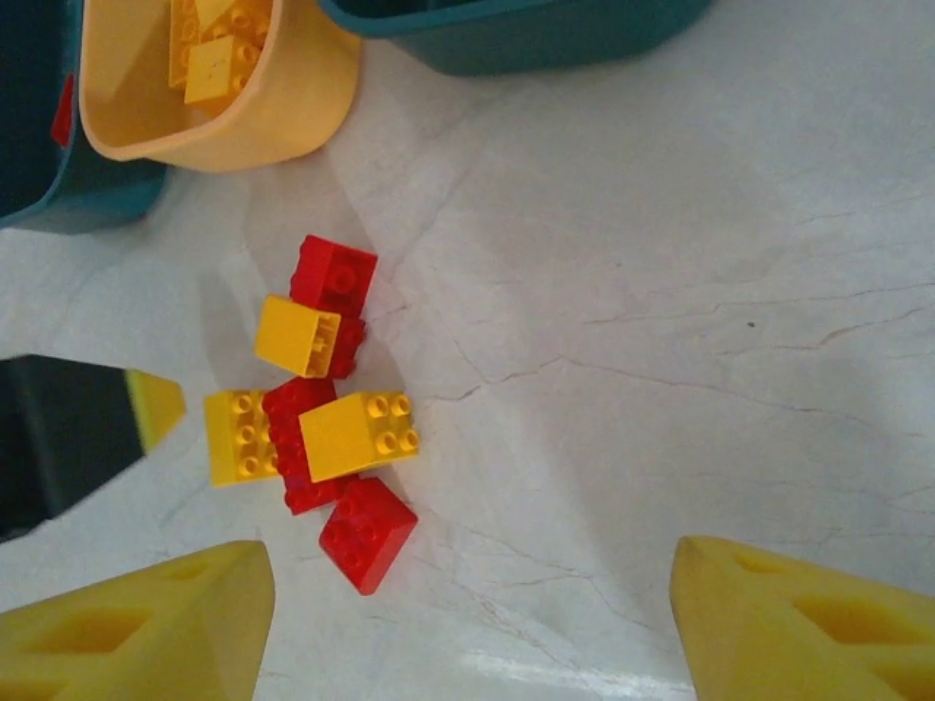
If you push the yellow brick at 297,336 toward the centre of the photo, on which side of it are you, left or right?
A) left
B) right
A
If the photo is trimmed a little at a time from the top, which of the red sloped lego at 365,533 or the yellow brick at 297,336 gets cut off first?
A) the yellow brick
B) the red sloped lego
A
